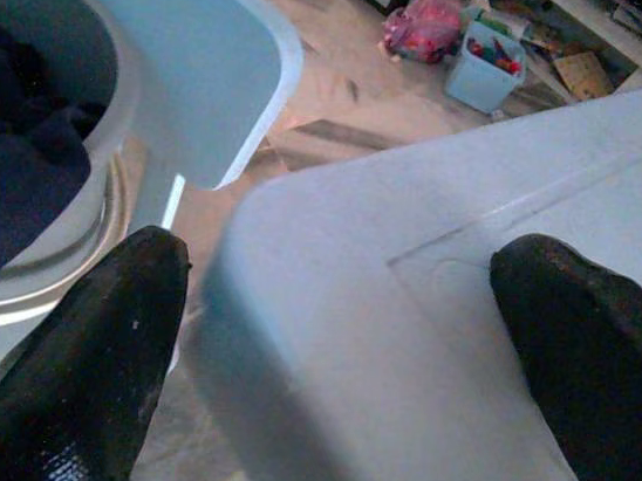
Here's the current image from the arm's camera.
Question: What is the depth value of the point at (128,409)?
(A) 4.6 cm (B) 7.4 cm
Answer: B

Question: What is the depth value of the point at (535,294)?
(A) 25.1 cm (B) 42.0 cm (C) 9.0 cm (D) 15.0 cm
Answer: C

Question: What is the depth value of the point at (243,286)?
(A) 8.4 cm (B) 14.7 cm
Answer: A

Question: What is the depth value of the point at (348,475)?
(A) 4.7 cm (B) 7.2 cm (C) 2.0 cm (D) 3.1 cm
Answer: B

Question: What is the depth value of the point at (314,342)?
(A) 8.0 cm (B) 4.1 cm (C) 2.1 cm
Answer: A

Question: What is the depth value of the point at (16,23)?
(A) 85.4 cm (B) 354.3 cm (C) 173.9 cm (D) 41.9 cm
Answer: D

